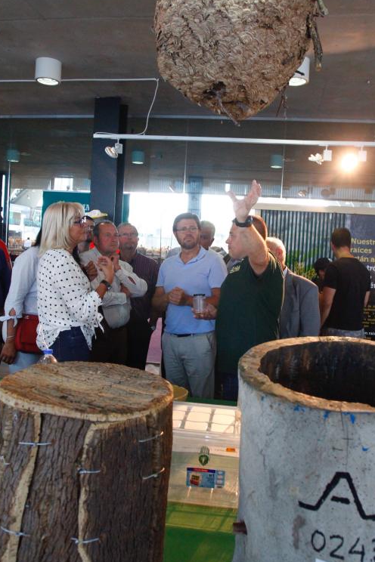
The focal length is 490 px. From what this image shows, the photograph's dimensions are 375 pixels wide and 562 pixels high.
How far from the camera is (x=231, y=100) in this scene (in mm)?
1559

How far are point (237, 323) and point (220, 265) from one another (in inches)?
37.8

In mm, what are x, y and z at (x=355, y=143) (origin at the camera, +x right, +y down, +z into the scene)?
(1737, -1417, 5024)

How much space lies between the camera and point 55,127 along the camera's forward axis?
8.34m

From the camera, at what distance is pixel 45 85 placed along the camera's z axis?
6.69 meters

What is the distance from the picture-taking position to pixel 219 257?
379 cm

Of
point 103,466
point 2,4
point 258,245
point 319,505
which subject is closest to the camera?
point 319,505

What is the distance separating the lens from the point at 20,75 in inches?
254

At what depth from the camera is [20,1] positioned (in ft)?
14.6

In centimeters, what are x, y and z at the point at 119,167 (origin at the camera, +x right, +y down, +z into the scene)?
(-101, -170, 730)

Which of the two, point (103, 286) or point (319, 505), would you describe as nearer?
point (319, 505)

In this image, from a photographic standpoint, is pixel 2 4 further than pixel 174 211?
No

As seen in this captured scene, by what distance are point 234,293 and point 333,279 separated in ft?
5.83

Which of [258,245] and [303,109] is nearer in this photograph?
[258,245]

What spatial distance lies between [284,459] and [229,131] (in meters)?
7.39

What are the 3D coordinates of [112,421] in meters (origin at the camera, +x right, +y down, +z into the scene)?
(-0.16, 0.31, 1.07)

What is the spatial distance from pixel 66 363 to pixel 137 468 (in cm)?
43

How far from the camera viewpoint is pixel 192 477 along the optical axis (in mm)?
1688

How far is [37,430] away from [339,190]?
23.4ft

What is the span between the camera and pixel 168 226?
7895mm

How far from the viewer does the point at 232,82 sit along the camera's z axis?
149cm

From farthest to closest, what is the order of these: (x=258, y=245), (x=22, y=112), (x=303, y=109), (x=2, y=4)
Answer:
(x=22, y=112), (x=303, y=109), (x=2, y=4), (x=258, y=245)

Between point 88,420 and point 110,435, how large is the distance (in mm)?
59
